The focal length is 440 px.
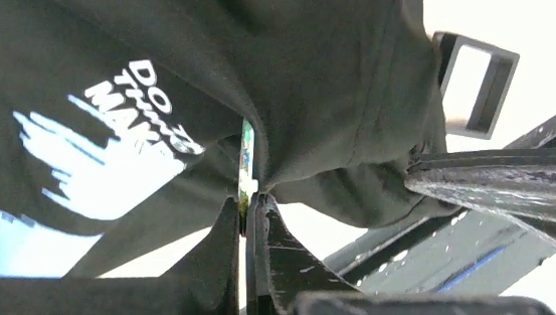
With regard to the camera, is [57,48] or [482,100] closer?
[57,48]

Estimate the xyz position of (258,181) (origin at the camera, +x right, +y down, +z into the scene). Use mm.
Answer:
(-6, 7, 136)

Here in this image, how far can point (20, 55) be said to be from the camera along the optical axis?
195mm

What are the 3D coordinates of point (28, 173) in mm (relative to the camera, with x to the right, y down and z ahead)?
(-126, 8, 211)

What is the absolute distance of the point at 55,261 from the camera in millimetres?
228

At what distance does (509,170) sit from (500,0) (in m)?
0.28

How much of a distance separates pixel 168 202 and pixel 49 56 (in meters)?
0.10

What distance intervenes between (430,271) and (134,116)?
29.4 cm

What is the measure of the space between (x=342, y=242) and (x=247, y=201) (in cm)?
21.9

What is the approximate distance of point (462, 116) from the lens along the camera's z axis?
1.139 feet

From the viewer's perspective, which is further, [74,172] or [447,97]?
[447,97]

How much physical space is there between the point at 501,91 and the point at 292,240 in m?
0.29

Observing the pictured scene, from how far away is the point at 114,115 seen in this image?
22.1cm

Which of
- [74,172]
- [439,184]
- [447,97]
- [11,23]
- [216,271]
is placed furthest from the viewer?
[447,97]

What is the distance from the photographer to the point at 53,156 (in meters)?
0.21

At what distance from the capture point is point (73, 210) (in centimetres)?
22.2

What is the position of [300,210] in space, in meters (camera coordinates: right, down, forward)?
(0.015, 0.038, 0.312)

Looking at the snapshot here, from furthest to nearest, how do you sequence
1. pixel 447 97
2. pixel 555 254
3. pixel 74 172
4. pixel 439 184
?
pixel 555 254, pixel 447 97, pixel 74 172, pixel 439 184

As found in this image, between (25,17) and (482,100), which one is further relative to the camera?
(482,100)

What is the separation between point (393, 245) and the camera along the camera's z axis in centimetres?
37.0

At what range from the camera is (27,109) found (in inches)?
8.03

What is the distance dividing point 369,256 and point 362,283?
0.02 meters

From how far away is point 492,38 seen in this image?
33.5 cm
